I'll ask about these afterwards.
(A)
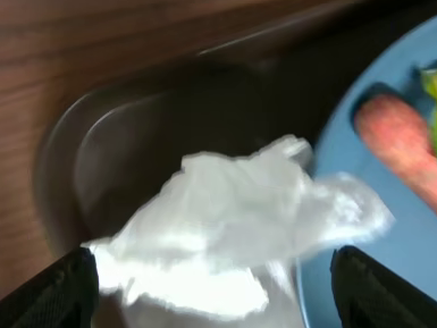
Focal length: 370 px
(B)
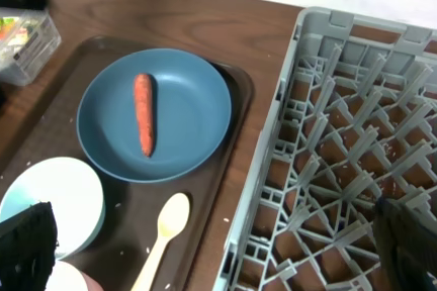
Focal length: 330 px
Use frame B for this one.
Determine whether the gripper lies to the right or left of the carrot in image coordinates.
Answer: right
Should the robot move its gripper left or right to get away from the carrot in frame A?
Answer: left
